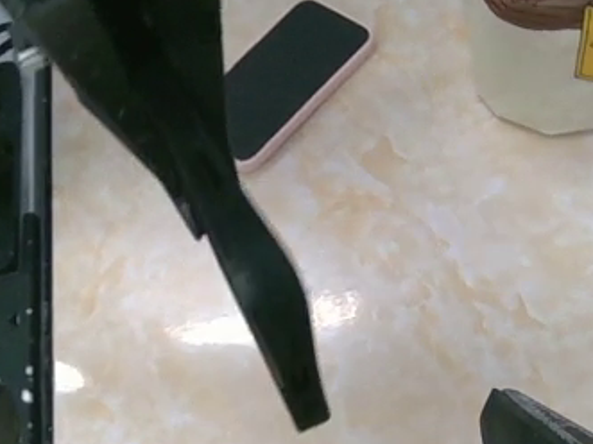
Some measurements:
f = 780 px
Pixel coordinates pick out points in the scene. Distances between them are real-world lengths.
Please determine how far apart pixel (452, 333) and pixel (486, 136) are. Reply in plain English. In the real scene, pixel (452, 333) and pixel (486, 136) are separated by 5.9 in, point to point.
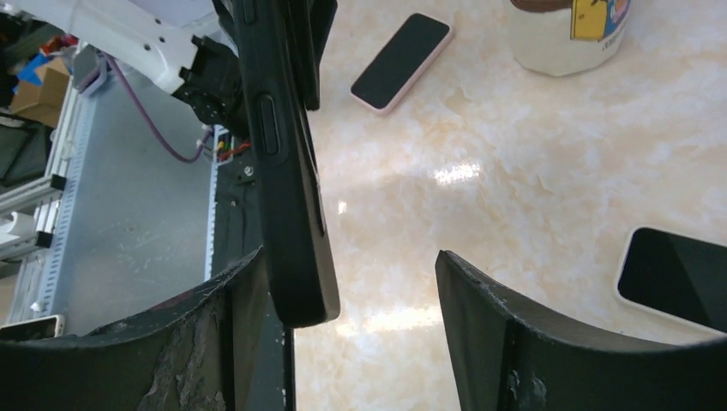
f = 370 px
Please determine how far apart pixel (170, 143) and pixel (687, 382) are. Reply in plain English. In the real scene, pixel (170, 143) and pixel (687, 382) are separated by 28.8 in, point to point.
